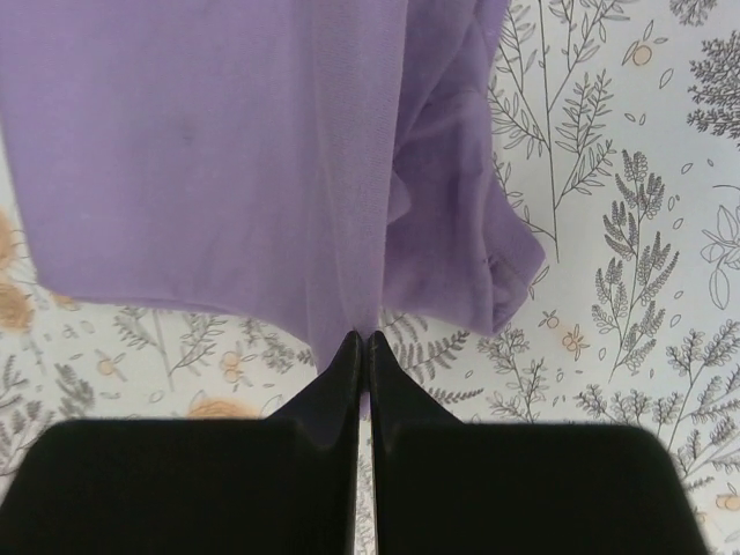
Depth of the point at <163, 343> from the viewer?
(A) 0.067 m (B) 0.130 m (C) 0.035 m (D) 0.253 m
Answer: D
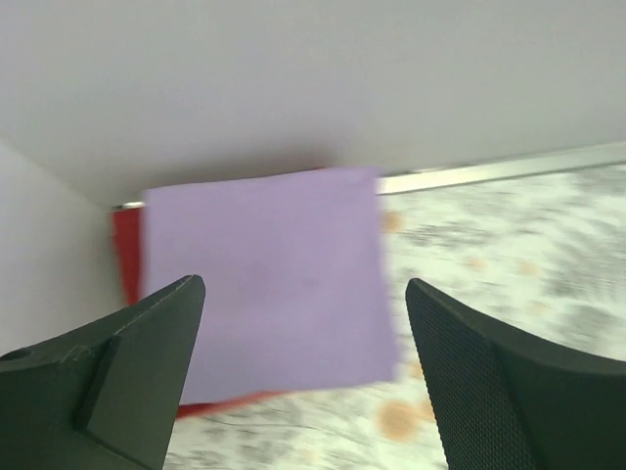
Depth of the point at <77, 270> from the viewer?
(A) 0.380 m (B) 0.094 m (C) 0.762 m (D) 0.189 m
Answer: A
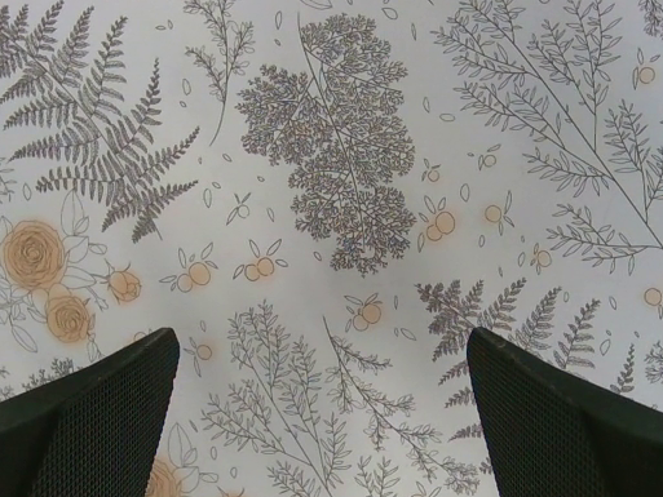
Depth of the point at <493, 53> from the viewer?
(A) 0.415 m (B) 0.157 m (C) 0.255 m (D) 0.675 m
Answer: C
